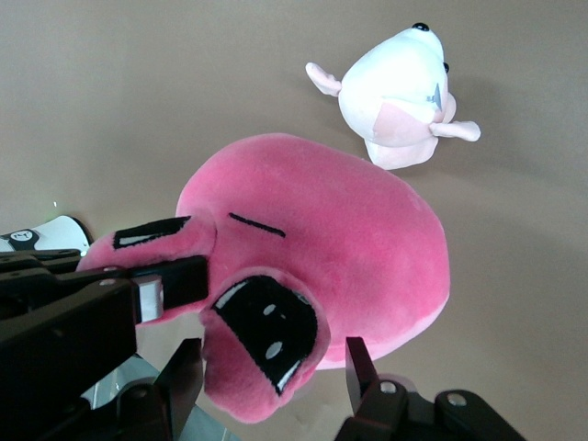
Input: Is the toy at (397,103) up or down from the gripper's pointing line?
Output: up
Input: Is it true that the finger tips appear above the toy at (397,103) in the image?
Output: no
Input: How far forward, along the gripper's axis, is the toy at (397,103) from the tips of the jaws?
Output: approx. 169 millimeters
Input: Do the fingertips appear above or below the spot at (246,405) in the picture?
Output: above
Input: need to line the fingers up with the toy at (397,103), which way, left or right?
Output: right
